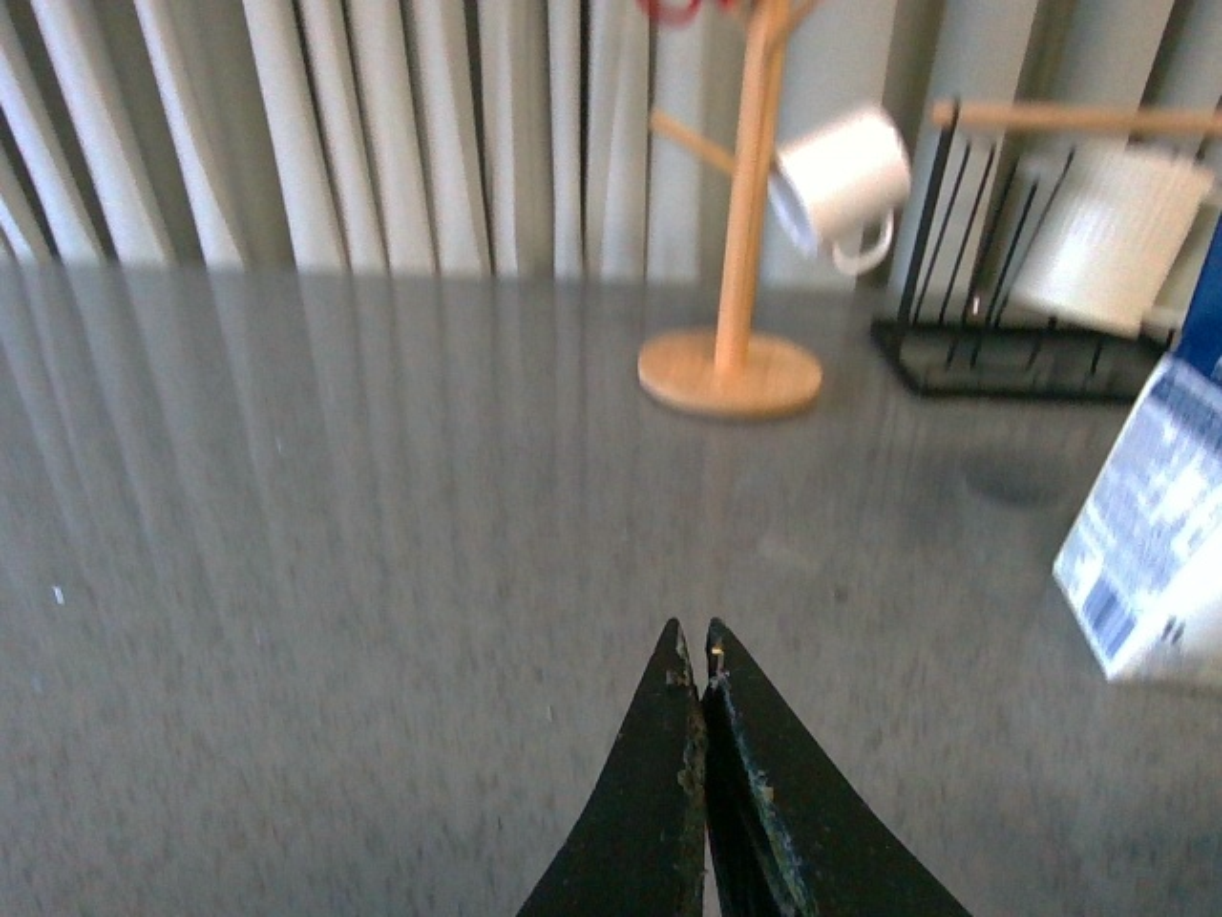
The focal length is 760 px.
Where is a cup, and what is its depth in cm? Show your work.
Location: (842, 180)
Opposite edges: (786, 226), (909, 166)
Span in pixels = sqrt((909 - 786)^2 + (226 - 166)^2) = 137 px
Physical span ≈ 7.9 cm
Depth = focal length * physical span / span in pixels = 760 * 7.9 / 137 = 43.8 cm
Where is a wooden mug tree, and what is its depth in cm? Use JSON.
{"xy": [728, 371], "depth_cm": 51.8}
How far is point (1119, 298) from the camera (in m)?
0.457
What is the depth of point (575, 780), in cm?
25.2
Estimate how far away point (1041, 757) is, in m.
0.267
